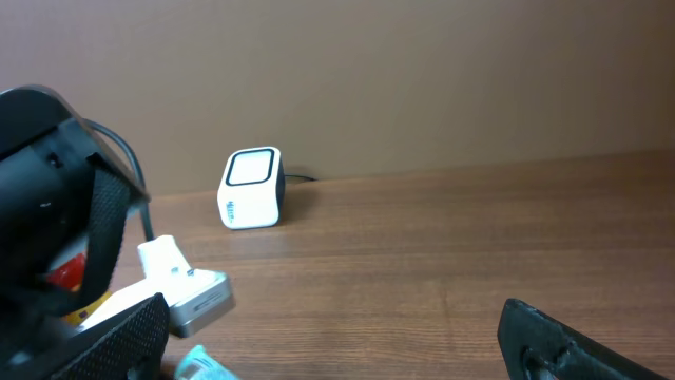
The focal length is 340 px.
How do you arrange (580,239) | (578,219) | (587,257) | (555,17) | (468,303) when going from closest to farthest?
(468,303), (587,257), (580,239), (578,219), (555,17)

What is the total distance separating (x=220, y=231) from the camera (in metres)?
0.521

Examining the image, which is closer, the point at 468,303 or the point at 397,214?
the point at 468,303

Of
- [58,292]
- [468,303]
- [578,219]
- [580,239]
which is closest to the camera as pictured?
[58,292]

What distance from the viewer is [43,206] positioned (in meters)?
0.134

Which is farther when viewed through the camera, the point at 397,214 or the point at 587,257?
the point at 397,214

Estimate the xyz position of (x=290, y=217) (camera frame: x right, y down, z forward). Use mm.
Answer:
(-68, 45, 533)

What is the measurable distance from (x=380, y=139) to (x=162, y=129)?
0.400 meters

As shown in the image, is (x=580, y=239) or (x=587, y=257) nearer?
(x=587, y=257)

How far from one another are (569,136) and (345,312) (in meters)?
0.499

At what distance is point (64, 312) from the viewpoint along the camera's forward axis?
15.7 cm

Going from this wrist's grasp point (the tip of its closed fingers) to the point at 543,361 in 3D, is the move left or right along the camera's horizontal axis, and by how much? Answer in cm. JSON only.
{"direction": "right", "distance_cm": 4.7}

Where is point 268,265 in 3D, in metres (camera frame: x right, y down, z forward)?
(-0.083, 0.096, 0.430)

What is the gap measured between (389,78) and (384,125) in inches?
3.07

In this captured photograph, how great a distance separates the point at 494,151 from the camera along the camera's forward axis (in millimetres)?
598

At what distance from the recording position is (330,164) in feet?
2.084

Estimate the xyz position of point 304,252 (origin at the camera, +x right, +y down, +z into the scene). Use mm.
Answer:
(-39, 83, 444)

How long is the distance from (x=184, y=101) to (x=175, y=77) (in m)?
0.042

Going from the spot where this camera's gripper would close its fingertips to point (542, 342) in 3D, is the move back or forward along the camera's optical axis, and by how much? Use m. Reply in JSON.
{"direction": "back", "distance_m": 0.019}

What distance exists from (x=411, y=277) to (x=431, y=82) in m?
0.332

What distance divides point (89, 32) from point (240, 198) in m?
0.393

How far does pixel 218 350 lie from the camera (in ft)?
1.048

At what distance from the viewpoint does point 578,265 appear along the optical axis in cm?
35.6

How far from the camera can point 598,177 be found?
514 mm

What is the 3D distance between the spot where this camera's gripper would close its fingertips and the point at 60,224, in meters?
0.123

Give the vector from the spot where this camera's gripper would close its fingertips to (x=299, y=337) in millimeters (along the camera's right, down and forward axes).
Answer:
(-33, 105, 228)

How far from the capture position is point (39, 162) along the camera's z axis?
0.135m
